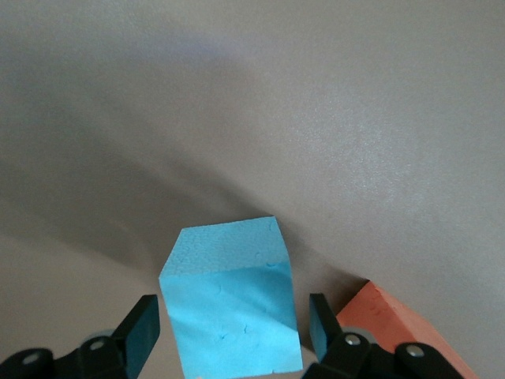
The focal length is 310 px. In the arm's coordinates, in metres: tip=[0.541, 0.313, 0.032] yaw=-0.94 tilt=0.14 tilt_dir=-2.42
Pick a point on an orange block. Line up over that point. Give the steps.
Orange block: pixel (374, 311)
Going straight down, the gripper lands at: (234, 301)
Gap right in the image ~ 0.084 m
Gap up in the image ~ -0.018 m
Image right, in the arm's axes = (cos(yaw), sin(yaw)) = (cos(-0.94), sin(-0.94)) = (0.590, -0.808)
Image up, in the arm's axes = (-sin(yaw), cos(yaw)) = (0.808, 0.590)
Move = gap right * image right + gap up * image up = 0.084 * (0.590, -0.808) + (-0.018) * (0.808, 0.590) = (0.035, -0.078) m
New position = tip + move = (0.541, 0.313) + (0.035, -0.078) = (0.576, 0.235) m
Distance to move = sqrt(0.035**2 + (-0.078)**2) = 0.085 m
Already lined up (within 0.02 m)? 0.085 >= 0.02, so no
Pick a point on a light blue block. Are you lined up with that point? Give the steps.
Light blue block: pixel (225, 276)
Going straight down, the gripper lands at: (234, 301)
Gap right in the image ~ -0.002 m
Gap up in the image ~ 0.029 m
Image right, in the arm's axes = (cos(yaw), sin(yaw)) = (cos(-0.94), sin(-0.94)) = (0.590, -0.808)
Image up, in the arm's axes = (-sin(yaw), cos(yaw)) = (0.808, 0.590)
Move = gap right * image right + gap up * image up = -0.002 * (0.590, -0.808) + 0.029 * (0.808, 0.590) = (0.022, 0.019) m
New position = tip + move = (0.541, 0.313) + (0.022, 0.019) = (0.563, 0.332) m
Distance to move = sqrt(0.022**2 + 0.019**2) = 0.029 m
Lined up (within 0.02 m)? 0.029 >= 0.02, so no
